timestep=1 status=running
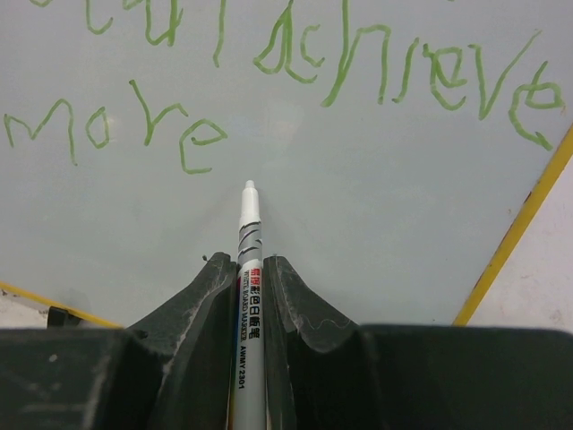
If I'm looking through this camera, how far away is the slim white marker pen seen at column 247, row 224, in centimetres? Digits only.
16.2
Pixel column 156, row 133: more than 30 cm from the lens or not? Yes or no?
no
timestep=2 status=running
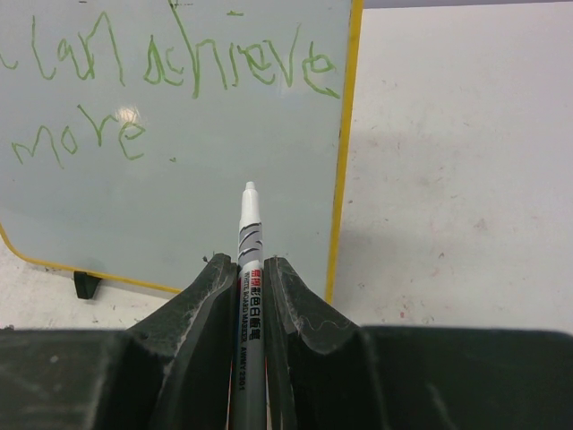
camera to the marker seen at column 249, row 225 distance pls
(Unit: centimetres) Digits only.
16.3
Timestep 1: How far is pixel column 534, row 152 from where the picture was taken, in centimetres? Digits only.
17.1
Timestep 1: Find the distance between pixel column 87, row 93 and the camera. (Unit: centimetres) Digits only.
19.7
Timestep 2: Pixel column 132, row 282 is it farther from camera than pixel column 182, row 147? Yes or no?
yes
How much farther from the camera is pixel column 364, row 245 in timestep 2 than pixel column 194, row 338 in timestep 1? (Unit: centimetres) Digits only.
33.4
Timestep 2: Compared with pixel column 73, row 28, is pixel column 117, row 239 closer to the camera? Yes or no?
no
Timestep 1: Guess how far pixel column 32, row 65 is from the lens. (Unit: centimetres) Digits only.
19.7
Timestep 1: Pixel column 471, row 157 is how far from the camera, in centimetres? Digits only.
17.7
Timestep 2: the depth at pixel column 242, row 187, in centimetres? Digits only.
28.6
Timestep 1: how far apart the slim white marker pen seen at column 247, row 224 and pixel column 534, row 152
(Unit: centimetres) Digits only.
12.5
